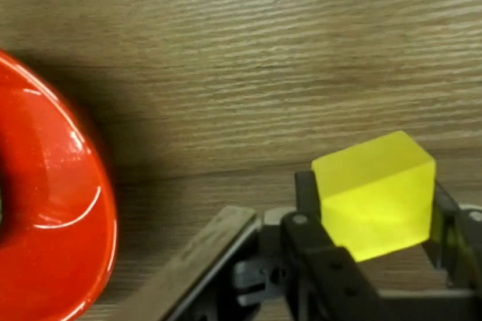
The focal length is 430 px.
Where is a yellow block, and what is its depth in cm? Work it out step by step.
Pixel: (375, 177)
Endpoints: (363, 143), (396, 249)
Apparent span = sqrt((396 - 363)^2 + (249 - 143)^2) = 111 px
Physical span ≈ 3.9 cm
Distance from the camera = focal length * physical span / apparent span = 430 * 3.9 / 111 = 15.1 cm
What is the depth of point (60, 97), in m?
0.18
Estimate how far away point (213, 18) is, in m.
0.20
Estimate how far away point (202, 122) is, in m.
0.22
